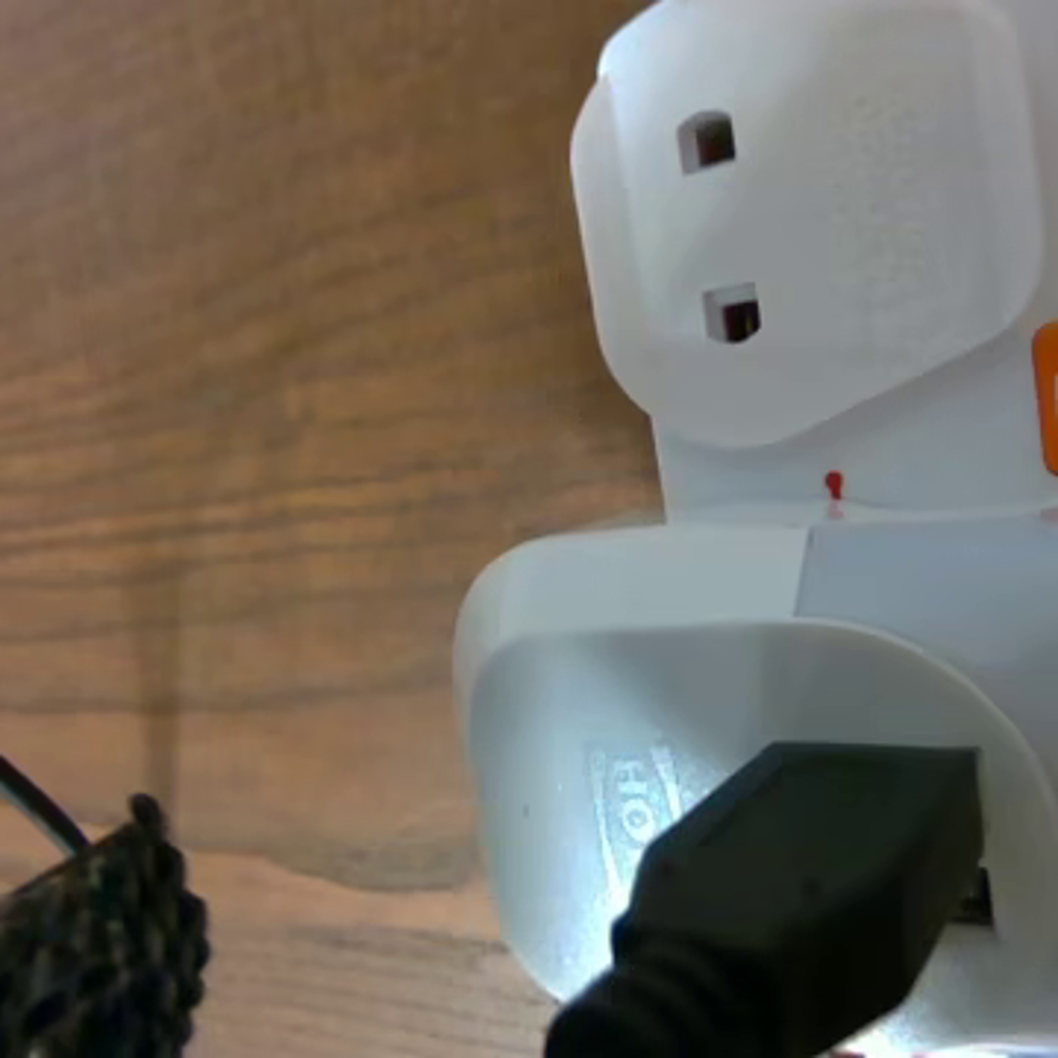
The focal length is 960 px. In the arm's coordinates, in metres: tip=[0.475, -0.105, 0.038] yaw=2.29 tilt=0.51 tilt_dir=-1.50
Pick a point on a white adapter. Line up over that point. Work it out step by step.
White adapter: at (924, 195)
Where the gripper would land: (630, 874)
Offset right in the image ≈ 0.023 m
Offset up in the image ≈ 0.066 m
Image right, in the arm's axes = (cos(yaw), sin(yaw)) = (cos(2.29), sin(2.29)) = (-0.659, 0.752)
Image up, in the arm's axes = (-sin(yaw), cos(yaw)) = (-0.752, -0.659)
Move = offset right * image right + offset up * image up = 0.023 * (-0.659, 0.752) + 0.066 * (-0.752, -0.659) = (-0.065, -0.026) m
Target = tip + move = (0.475, -0.105) + (-0.065, -0.026) = (0.410, -0.131) m
Length of the move = sqrt((-0.065)^2 + (-0.026)^2) = 0.070 m
Lined up to begin with (within 0.02 m)? 0.070 >= 0.02, so no
